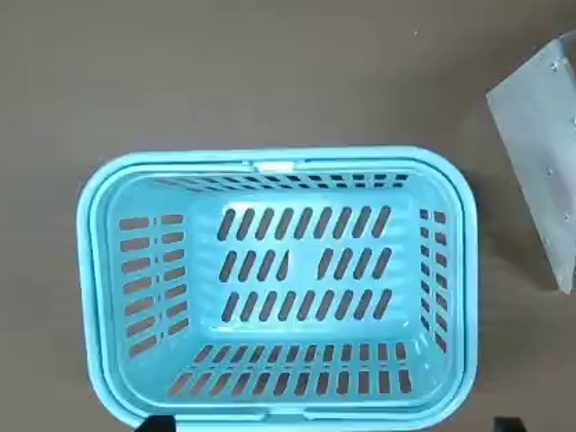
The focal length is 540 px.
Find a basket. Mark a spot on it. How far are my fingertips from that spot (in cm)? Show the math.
Where the fingertips would meet: at (338, 425), depth ~ 15.6 cm
Basket: at (273, 291), depth ~ 61.4 cm
Ahead = object depth - fingertip depth = 61.4 - 15.6 = 45.8 cm
Right of the fingertips ~ -9.8 cm
Down from the fingertips ~ -0.5 cm
Total distance = sqrt(ahead**2 + right**2 + down**2) = sqrt(45.8**2 + (-9.8)**2 + (-0.5)**2) = 46.8 cm
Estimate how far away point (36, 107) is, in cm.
59.6
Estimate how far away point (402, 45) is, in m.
0.59
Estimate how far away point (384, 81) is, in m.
0.59
